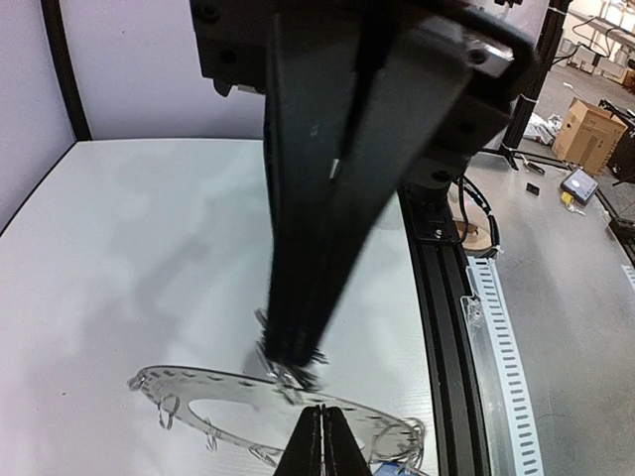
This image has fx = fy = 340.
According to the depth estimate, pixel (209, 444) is 28 cm from the camera.
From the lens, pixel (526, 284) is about 44 cm away.
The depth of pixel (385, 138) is 6 cm.
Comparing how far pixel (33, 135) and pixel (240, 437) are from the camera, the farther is pixel (33, 135).
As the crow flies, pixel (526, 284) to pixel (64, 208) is 77 cm.
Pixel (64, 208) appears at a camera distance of 49 cm.
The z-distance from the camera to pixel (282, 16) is 6 cm.
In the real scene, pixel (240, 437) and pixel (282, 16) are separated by 34 cm, point to point.
